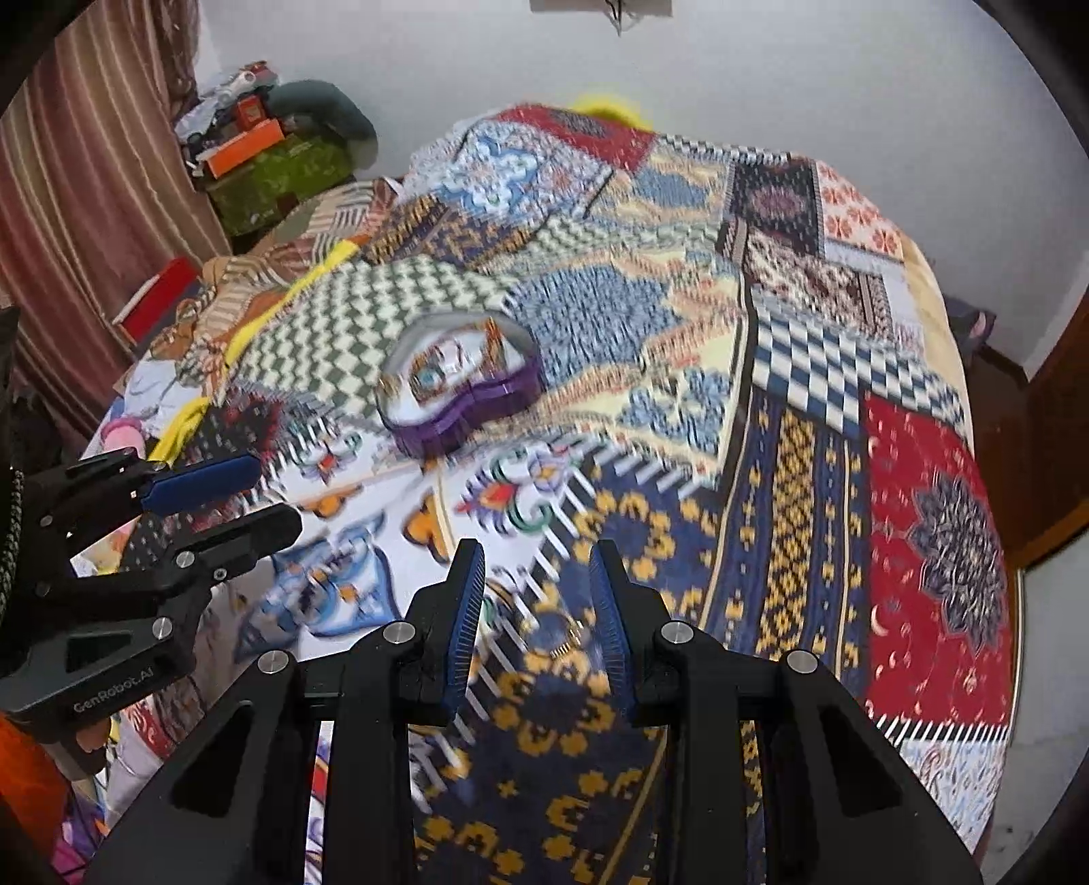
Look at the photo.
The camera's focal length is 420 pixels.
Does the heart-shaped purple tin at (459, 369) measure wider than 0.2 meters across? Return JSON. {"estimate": false}
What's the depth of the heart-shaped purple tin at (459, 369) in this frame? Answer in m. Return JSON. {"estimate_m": 0.250}
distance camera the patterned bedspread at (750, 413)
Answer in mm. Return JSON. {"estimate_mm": 198}
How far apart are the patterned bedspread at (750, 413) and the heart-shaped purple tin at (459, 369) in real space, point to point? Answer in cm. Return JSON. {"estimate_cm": 16.8}
